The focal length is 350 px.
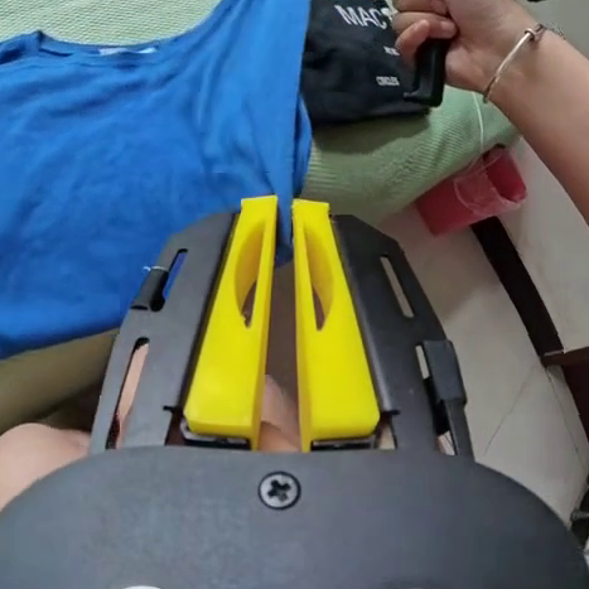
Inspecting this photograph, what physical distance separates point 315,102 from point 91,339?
1.220 ft

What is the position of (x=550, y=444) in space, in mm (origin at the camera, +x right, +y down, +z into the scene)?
(1218, 780, 1400)

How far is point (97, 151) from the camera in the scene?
28.6cm

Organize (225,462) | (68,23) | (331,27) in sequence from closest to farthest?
(225,462)
(68,23)
(331,27)

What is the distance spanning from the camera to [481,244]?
1.371 m

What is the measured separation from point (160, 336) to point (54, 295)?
0.259 m

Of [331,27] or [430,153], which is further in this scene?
[430,153]

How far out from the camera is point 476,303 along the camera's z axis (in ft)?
4.286

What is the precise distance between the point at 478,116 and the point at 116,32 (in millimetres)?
713

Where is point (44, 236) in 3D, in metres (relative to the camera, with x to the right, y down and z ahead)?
(-0.222, -0.043, 0.264)

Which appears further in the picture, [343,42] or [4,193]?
[343,42]

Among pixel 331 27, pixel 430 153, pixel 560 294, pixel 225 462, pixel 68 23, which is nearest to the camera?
pixel 225 462

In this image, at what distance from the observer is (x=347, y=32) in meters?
0.420

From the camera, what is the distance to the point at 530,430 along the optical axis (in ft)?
4.410

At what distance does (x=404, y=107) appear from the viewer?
1.578ft

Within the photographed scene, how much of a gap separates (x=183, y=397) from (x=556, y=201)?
1461 millimetres

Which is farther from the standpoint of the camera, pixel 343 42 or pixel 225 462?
pixel 343 42

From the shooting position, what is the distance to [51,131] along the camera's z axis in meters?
0.269

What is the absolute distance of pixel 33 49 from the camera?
0.267m

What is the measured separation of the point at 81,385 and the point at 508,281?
5.080 ft

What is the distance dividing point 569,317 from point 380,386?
169.6 centimetres

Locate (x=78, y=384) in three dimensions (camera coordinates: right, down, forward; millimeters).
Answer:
(-222, 102, 328)

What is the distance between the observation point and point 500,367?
4.298 feet
